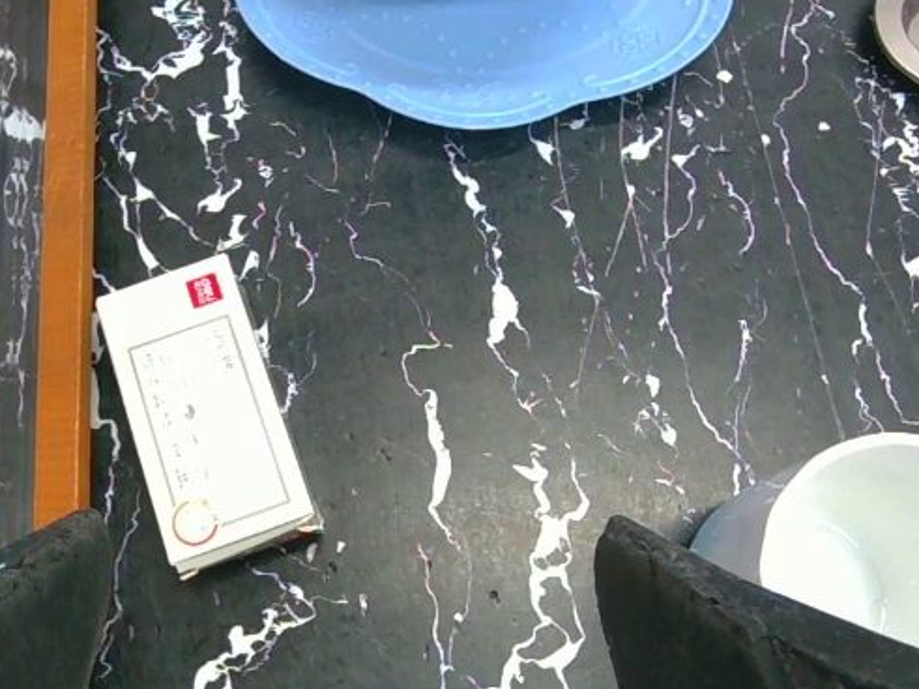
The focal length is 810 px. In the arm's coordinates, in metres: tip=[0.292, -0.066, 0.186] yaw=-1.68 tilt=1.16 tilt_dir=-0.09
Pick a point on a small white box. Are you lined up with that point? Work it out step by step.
Small white box: pixel (221, 467)
Spot straight below the gripper: (376, 603)
Offset right in the image ≈ -0.054 m
Offset up in the image ≈ 0.046 m
Image right, in the arm's axes = (cos(yaw), sin(yaw)) = (cos(-1.68), sin(-1.68)) = (-0.109, -0.994)
Image up, in the arm's axes = (-sin(yaw), cos(yaw)) = (0.994, -0.109)
Move = offset right × image right + offset up × image up = -0.054 × (-0.109, -0.994) + 0.046 × (0.994, -0.109) = (0.052, 0.049) m
New position = tip + move = (0.292, -0.066) + (0.052, 0.049) = (0.344, -0.017) m
Distance to move = √(0.052² + 0.049²) = 0.071 m
Lined up (within 0.02 m)? 0.071 ≥ 0.02, so no
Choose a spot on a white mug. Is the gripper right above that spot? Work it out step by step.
White mug: pixel (899, 532)
Spot straight below the gripper: (376, 603)
Offset right in the image ≈ 0.170 m
Offset up in the image ≈ 0.017 m
Image right, in the arm's axes = (cos(yaw), sin(yaw)) = (cos(-1.68), sin(-1.68)) = (-0.109, -0.994)
Image up, in the arm's axes = (-sin(yaw), cos(yaw)) = (0.994, -0.109)
Move = offset right × image right + offset up × image up = 0.170 × (-0.109, -0.994) + 0.017 × (0.994, -0.109) = (-0.002, -0.171) m
New position = tip + move = (0.292, -0.066) + (-0.002, -0.171) = (0.290, -0.237) m
Distance to move = √((-0.002)² + (-0.171)²) = 0.171 m
Lined up (within 0.02 m)? 0.171 ≥ 0.02, so no
